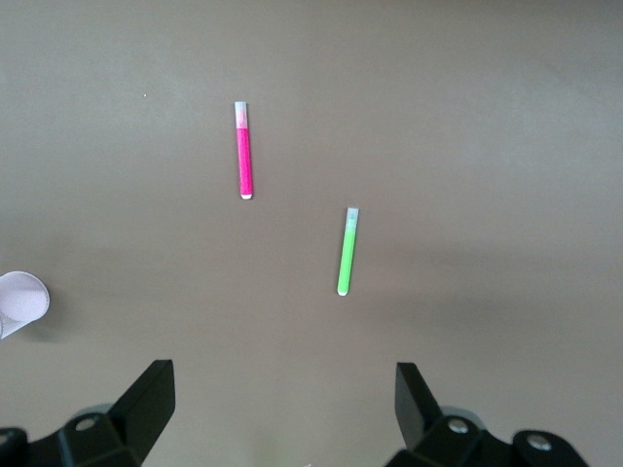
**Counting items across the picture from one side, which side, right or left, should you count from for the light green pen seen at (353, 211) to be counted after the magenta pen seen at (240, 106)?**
left

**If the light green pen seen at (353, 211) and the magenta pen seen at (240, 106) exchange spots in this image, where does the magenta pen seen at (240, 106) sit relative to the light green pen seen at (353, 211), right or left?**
right

